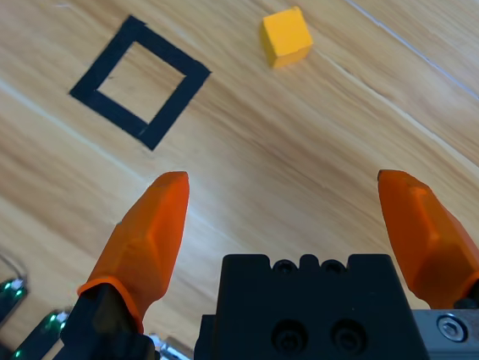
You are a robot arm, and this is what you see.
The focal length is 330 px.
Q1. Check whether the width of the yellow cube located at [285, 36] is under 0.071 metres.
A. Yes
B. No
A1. A

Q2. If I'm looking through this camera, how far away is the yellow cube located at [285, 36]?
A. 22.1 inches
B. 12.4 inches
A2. B

